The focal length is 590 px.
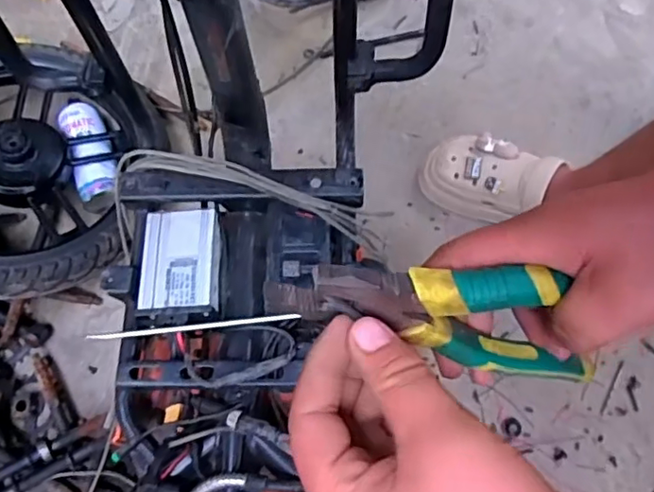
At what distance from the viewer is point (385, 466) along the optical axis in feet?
0.704

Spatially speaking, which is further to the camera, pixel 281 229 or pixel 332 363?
pixel 281 229

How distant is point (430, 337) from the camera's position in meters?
0.276

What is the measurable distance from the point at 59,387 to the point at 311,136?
514mm

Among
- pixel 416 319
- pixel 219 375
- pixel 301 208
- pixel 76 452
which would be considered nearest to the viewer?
pixel 416 319

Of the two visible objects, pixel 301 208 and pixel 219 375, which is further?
pixel 301 208

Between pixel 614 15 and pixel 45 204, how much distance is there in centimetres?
96.9

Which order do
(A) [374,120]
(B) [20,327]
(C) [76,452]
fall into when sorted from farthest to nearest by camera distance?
(A) [374,120], (B) [20,327], (C) [76,452]

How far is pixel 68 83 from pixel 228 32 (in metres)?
0.165

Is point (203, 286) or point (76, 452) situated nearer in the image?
point (203, 286)

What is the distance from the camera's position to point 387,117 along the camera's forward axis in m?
0.961

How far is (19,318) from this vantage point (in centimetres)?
82.5

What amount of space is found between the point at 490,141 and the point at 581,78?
9.85 inches

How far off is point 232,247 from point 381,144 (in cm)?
43.7

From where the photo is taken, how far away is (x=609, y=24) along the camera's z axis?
1.011 metres

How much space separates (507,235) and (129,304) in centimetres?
39.0

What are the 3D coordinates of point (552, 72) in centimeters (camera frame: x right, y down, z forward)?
(36.8, -28.3, 96.7)

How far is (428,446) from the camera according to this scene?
0.204 m

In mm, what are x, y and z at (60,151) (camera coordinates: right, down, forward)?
(-379, -134, 844)

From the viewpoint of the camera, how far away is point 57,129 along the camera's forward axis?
0.874 m

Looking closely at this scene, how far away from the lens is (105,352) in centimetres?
85.7

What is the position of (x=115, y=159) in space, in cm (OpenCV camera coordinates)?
(-30.9, -12.6, 86.5)

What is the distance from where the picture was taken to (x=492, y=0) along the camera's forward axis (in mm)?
1028
